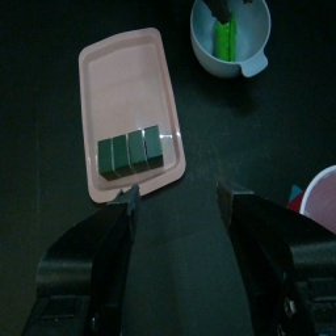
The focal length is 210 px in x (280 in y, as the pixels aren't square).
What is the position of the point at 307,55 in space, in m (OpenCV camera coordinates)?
(0.243, -0.146, 0.353)

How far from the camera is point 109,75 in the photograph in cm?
34.4

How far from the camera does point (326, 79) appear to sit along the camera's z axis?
1.111 ft

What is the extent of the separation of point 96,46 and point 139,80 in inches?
3.49

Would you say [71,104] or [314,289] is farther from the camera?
[71,104]

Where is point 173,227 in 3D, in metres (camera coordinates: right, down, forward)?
(0.009, 0.062, 0.289)

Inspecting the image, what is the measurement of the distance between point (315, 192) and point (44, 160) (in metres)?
0.357

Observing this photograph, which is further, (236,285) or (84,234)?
(236,285)

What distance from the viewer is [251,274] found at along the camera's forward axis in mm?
105

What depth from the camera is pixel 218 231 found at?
0.285 meters

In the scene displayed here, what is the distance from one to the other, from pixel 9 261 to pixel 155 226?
20.5 cm

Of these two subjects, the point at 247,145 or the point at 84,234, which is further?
the point at 247,145

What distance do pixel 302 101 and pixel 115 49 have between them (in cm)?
31.8

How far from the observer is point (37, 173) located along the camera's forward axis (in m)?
0.310

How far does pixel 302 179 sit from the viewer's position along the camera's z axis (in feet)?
0.974

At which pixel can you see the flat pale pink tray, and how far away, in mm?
(125, 100), 332 mm

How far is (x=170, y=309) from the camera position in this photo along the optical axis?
263 mm

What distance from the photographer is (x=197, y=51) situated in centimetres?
31.3
